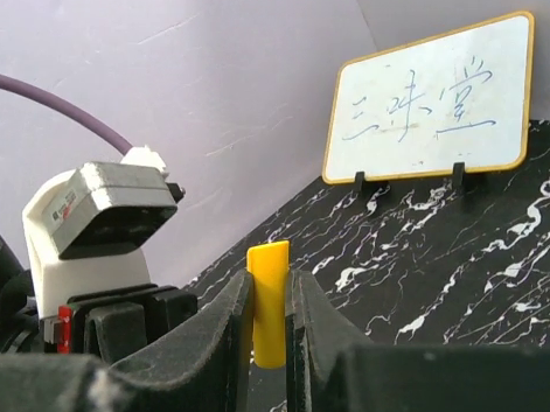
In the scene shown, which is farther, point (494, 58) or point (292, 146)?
point (292, 146)

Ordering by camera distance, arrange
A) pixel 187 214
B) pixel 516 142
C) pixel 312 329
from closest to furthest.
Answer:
pixel 312 329 < pixel 516 142 < pixel 187 214

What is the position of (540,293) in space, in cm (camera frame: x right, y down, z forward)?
(23.8, 7.8, 39.5)

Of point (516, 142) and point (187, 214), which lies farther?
point (187, 214)

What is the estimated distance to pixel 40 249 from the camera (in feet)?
0.64

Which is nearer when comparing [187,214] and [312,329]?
[312,329]

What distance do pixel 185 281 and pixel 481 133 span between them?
1.656ft

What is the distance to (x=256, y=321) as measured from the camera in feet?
0.47

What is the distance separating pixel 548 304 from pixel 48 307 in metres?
0.39

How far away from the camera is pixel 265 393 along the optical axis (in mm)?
464

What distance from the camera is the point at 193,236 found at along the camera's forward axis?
76.1 cm

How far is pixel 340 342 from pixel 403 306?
0.41 metres

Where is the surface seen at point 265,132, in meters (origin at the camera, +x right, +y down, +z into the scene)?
(-0.015, -0.123, 0.779)

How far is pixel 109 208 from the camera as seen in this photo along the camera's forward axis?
179 mm

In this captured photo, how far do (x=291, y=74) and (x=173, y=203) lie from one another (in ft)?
2.02

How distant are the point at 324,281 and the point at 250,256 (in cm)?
43.2

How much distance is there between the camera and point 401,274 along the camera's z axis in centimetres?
50.5

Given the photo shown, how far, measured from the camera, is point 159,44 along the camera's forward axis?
0.68 m

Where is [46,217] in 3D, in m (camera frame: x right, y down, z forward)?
(-0.096, 0.005, 0.195)

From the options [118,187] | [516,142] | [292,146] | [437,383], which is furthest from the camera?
[292,146]

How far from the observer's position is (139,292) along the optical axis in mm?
217

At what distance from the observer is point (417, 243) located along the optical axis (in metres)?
0.54

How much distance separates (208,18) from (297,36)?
0.496 feet
